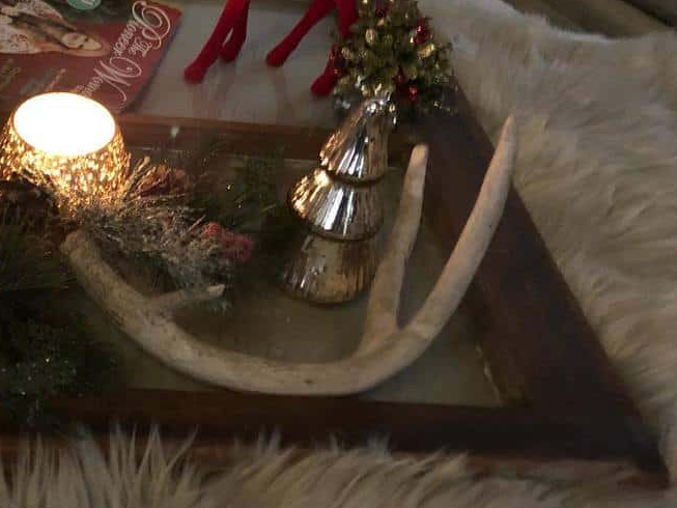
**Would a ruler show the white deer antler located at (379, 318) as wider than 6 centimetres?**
yes

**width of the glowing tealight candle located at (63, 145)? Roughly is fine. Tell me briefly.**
Something like 7 centimetres.

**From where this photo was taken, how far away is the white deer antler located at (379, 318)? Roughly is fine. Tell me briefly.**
Its depth is about 75 centimetres.

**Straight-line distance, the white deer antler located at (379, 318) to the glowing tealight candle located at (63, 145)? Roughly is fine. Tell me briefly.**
Approximately 22 centimetres.

